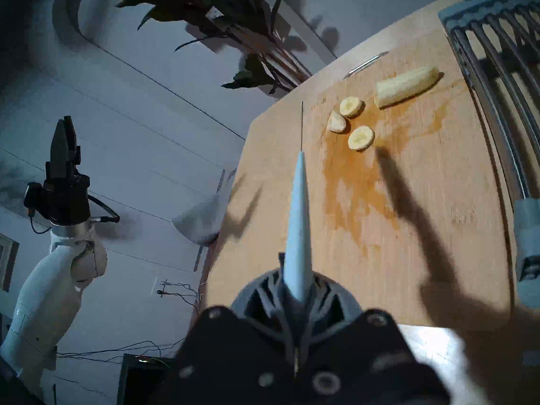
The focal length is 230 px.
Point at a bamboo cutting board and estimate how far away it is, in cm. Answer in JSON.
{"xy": [408, 228], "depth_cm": 20.3}
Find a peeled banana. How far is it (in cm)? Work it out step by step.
Pixel: (398, 88)
Opposite edges: (375, 96), (439, 72)
Apparent size = √((439 - 375)² + (96 - 72)²) = 68 px
Real size ≈ 7.6 cm
Depth = focal length · real size / apparent size = 230 · 7.6 / 68 = 25.7 cm
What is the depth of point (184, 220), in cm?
210.0
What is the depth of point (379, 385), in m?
0.051
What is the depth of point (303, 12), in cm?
126.1
